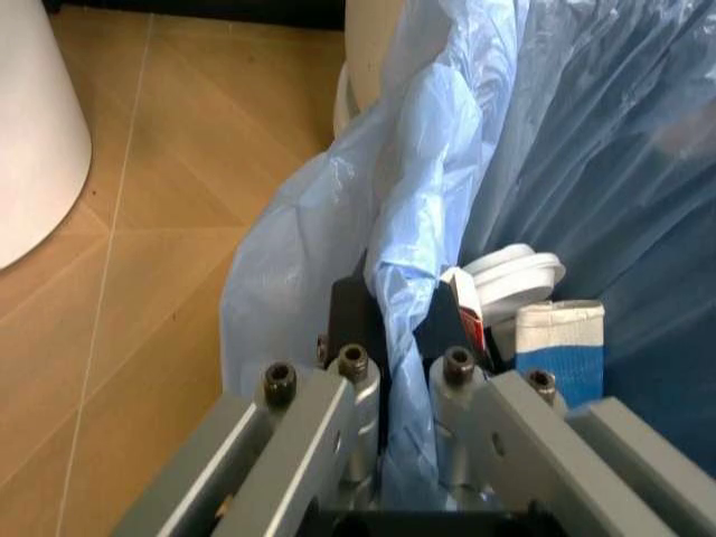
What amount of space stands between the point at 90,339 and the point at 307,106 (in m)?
0.469

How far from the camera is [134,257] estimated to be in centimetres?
51.0

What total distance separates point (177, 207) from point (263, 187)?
0.439 feet

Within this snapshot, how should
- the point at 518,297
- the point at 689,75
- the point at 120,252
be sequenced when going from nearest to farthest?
the point at 689,75
the point at 518,297
the point at 120,252

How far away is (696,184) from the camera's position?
17.1 cm

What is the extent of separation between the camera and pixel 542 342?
0.208 meters

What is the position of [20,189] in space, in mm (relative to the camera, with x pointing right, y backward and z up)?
(-406, -439, 73)

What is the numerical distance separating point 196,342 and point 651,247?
1.533 feet

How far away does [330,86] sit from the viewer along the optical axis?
0.758 m

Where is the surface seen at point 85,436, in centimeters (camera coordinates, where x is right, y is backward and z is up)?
(-30.3, -40.5, -13.9)

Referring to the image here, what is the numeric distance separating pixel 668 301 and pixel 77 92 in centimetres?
80.9

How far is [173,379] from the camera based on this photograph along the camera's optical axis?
0.449 meters

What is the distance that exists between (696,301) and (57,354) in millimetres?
591

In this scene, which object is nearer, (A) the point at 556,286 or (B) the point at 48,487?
(A) the point at 556,286

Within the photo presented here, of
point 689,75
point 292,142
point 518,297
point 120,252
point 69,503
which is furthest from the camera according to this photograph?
point 292,142

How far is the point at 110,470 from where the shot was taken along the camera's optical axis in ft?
1.298

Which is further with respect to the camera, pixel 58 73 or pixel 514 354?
pixel 58 73

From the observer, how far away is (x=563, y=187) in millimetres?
200

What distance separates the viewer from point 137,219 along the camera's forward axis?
0.538m

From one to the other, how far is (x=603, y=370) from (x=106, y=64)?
82.3 centimetres

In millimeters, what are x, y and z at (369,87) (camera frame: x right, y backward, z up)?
(17, -474, 178)

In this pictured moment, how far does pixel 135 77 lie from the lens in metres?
0.665

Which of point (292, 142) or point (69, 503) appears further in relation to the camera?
point (292, 142)
